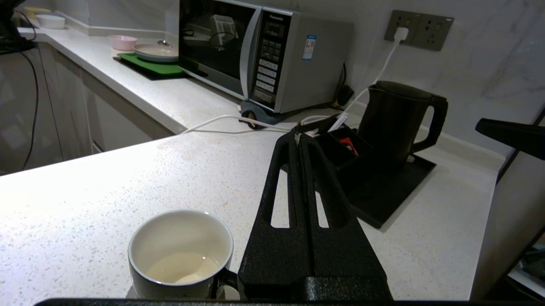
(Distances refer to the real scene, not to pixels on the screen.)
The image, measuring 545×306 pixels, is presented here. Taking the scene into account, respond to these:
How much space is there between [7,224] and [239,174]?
334 mm

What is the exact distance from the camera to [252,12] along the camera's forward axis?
72.0cm

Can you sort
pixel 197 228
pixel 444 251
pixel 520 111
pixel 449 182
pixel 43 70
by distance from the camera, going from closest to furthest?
pixel 197 228
pixel 444 251
pixel 449 182
pixel 520 111
pixel 43 70

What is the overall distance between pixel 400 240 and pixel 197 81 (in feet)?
2.695

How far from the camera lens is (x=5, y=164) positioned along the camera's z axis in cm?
135.1

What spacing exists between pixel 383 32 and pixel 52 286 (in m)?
0.958

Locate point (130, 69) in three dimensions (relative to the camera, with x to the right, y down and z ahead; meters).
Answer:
(-0.523, -0.316, 0.998)

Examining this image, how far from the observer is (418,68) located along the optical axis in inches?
32.85

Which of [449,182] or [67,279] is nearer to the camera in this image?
[67,279]

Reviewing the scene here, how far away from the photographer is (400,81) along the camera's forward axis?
872 millimetres

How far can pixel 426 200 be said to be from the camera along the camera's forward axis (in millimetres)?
576

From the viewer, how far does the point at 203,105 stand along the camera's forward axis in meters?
0.807

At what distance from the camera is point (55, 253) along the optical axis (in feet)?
1.066

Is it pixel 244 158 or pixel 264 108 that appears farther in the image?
pixel 264 108

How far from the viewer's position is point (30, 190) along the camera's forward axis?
40.4cm

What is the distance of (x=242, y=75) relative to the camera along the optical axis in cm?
77.6

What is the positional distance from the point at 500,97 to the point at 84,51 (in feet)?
4.711

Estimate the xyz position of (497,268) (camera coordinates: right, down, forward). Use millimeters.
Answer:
(679, 343, 845)

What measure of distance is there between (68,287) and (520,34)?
1.017m

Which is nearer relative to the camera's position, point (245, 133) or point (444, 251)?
point (444, 251)

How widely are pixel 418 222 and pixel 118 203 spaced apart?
0.506 m

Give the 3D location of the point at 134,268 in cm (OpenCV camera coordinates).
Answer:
(-11.3, 9.0, 22.1)

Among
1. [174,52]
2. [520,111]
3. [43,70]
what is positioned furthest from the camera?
[43,70]
